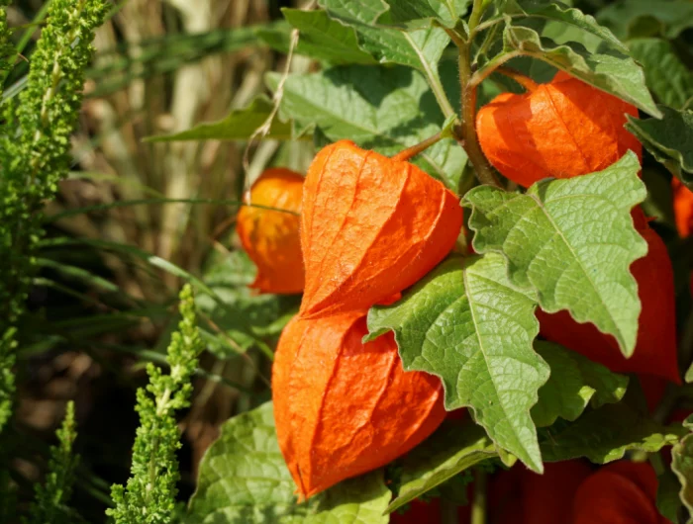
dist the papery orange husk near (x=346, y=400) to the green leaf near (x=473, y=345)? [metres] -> Looks like 0.037 m.
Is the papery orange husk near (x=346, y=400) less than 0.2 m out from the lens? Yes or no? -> no
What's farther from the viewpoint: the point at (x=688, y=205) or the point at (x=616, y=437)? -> The point at (x=688, y=205) is the more distant one.
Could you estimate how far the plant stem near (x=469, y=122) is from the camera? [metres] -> Maybe 0.334 m.
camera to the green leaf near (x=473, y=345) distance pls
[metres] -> 0.315 m.
